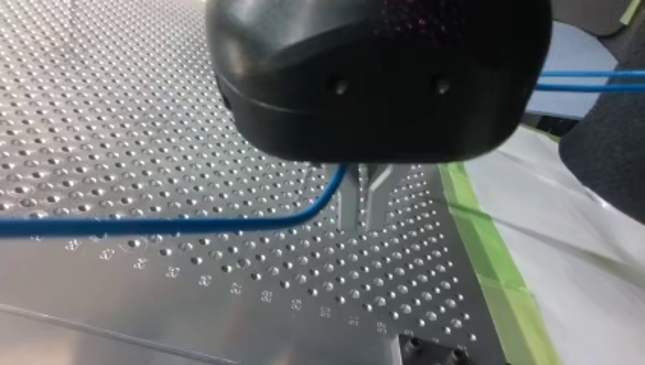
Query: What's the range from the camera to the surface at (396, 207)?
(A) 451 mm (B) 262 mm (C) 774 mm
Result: (A)
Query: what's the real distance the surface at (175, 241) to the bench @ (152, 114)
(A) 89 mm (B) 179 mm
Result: (B)
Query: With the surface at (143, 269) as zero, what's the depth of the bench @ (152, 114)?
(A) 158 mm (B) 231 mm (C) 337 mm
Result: (A)
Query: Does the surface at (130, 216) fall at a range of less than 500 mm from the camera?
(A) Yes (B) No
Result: (A)
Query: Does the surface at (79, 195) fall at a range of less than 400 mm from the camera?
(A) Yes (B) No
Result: (A)
